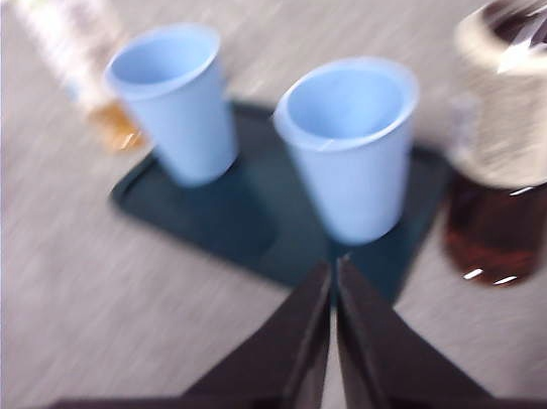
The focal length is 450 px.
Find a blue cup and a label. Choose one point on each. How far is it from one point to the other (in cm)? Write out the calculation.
Blue cup: pixel (198, 141), depth: about 36.0 cm
Label: pixel (526, 104), depth: about 19.5 cm
Gap across the image: about 18.9 cm
Depth gap = 36.0 - 19.5 = 16.5 cm
Distance = sqrt(gap across the image^2 + depth gap^2) = sqrt(18.9^2 + 16.5^2) = 25.1 cm
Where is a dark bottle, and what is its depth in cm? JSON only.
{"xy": [537, 48], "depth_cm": 18.3}
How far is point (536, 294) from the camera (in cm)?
29.2
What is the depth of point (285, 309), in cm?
9.3
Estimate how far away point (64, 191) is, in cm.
41.6
